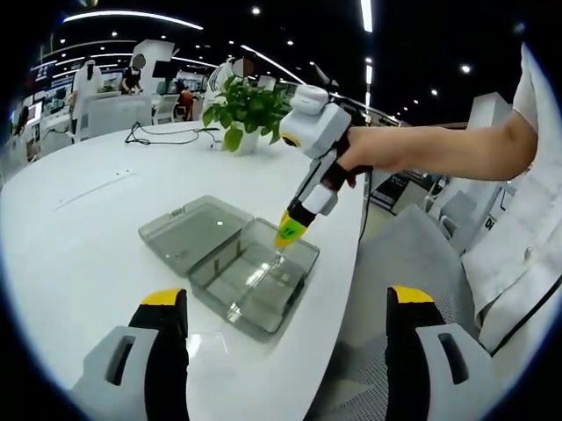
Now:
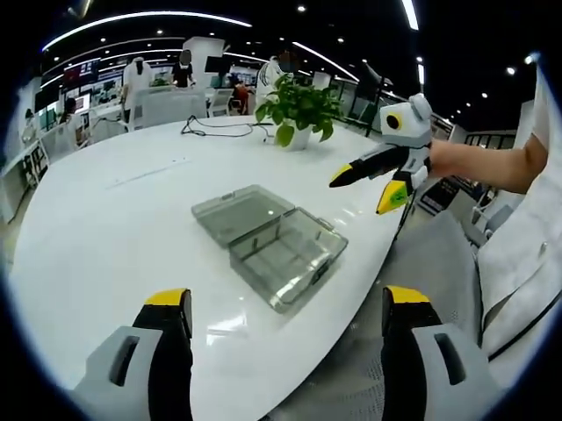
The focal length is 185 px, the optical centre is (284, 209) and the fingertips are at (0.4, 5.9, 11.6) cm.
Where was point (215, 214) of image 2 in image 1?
[166, 234]
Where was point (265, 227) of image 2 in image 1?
[225, 245]
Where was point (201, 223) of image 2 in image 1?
[152, 247]
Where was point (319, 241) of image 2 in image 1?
[287, 254]
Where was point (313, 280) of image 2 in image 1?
[290, 299]
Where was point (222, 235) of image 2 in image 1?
[177, 260]
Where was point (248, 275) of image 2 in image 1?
[215, 305]
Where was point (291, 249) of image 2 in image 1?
[258, 266]
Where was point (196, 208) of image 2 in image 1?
[144, 229]
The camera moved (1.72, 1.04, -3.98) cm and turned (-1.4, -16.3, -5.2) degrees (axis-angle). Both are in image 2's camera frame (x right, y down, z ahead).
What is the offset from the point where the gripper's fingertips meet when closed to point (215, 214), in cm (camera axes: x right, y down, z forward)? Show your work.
Same point in image 1: (166, 234)
Lens distortion: too large to triangulate
Depth by eye ≈ 31.0 cm
Right of the camera ≈ -12.2 cm
Down from the camera ≈ 0.9 cm
From the fingertips = (right, down, depth) − fingertips = (-12.2, 0.9, 31.0) − (0.4, 5.9, 11.6) = (-12.6, -5.0, 19.4) cm
Between the fingers? no
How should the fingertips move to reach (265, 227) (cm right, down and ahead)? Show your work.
Same point in image 1: (225, 245)
Lens distortion: too large to triangulate
Depth by eye ≈ 29.4 cm
Right of the camera = (x − centre x) × depth ÷ focal length = (265 − 284) × 29.4 ÷ 185 = -3.0 cm
Down from the camera = (y − centre y) × depth ÷ focal length = (227 − 209) × 29.4 ÷ 185 = 2.9 cm
From the fingertips = (right, down, depth) − fingertips = (-3.0, 2.9, 29.4) − (0.4, 5.9, 11.6) = (-3.4, -3.0, 17.8) cm
Between the fingers? no
